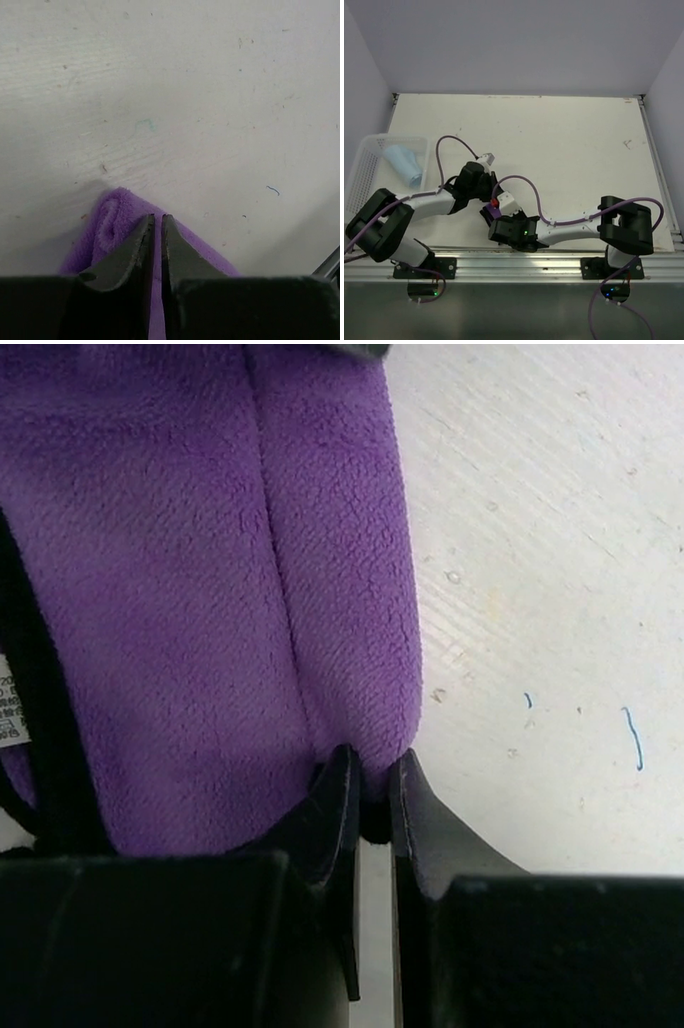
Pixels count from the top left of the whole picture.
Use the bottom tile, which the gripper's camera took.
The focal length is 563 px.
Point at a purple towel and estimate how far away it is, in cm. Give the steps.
Pixel: (200, 558)
Edge pixels: (39, 606), (408, 551)
Span in pixels = sqrt((408 - 39)^2 + (606 - 551)^2) = 373 px
True span: about 8.7 cm
Distance from the camera = focal length * true span / span in pixels = 563 * 8.7 / 373 = 13.1 cm
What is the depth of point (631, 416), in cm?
18.1
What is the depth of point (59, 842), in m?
0.137
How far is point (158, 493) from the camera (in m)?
0.129
